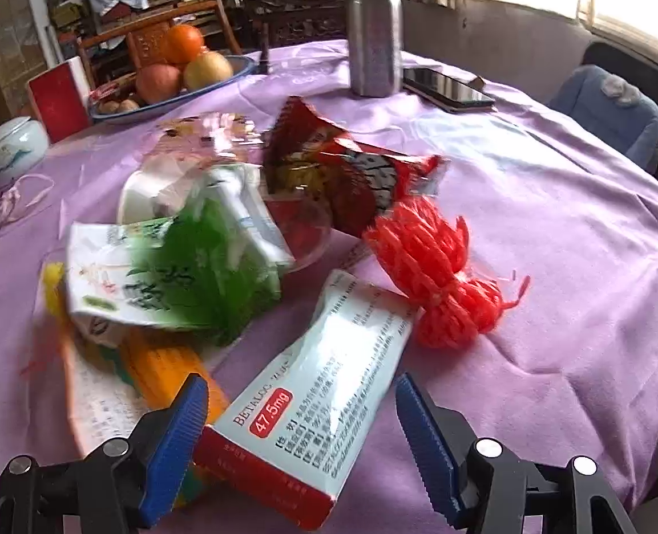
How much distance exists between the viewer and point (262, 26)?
0.529m

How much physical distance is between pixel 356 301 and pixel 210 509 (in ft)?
0.329

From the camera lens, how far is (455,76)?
0.468m

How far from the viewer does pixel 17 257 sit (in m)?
0.222

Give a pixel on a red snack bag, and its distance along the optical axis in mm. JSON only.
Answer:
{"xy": [349, 170], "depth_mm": 167}

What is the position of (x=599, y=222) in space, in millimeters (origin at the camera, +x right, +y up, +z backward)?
(220, 40, -222)

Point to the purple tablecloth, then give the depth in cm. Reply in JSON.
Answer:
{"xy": [558, 198], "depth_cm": 24.4}

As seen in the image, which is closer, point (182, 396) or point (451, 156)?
point (182, 396)

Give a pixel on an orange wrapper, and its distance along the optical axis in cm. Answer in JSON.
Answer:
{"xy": [165, 363], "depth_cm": 13.2}

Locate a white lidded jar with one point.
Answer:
(10, 149)

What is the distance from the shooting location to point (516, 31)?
0.946 meters

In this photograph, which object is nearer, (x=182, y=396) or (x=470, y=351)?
(x=182, y=396)

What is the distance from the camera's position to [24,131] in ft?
1.172

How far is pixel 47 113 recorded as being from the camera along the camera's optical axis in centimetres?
42.9

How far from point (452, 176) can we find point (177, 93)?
1.460ft

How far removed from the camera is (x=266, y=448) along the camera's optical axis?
0.088m

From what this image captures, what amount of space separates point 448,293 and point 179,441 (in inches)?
4.39

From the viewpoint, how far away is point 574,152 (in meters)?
0.306

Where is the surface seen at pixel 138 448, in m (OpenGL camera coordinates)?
(-0.046, -0.044, -0.068)

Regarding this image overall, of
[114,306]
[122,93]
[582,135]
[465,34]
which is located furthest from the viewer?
[465,34]

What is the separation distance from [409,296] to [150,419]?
109mm
